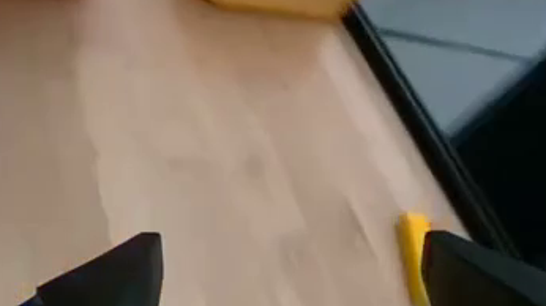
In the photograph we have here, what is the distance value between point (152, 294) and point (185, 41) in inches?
13.66

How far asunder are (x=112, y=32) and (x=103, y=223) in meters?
0.17

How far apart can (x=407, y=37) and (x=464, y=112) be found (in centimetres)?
49.5

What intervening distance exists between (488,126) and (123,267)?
159.4cm

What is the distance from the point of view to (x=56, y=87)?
1.066 ft

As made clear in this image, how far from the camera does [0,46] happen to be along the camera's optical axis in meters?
0.32

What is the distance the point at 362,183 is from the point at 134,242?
13.18 inches

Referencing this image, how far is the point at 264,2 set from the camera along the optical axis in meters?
0.48

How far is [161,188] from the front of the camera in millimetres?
318

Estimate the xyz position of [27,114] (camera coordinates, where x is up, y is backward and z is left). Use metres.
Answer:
(0.023, -0.302, 0.149)

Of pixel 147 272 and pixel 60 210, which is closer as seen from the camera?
pixel 147 272

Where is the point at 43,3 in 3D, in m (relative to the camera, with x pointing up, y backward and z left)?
(0.109, -0.367, 0.168)

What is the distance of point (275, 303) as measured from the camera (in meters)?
0.31

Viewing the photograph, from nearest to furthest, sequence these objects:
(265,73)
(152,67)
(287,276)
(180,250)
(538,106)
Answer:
(180,250) < (287,276) < (152,67) < (265,73) < (538,106)

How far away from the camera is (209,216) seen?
32.2 centimetres

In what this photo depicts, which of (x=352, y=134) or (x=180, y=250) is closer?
(x=180, y=250)

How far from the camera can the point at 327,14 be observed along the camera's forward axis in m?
0.54

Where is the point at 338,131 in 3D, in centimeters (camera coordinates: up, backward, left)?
(1.8, -44.4, -5.5)

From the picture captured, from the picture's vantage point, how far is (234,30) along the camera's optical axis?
46.2cm

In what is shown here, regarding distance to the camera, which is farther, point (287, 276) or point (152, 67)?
point (152, 67)

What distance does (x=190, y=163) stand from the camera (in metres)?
0.34

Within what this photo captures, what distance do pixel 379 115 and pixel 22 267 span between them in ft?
1.13

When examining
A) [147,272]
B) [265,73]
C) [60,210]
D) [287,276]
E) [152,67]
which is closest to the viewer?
[147,272]
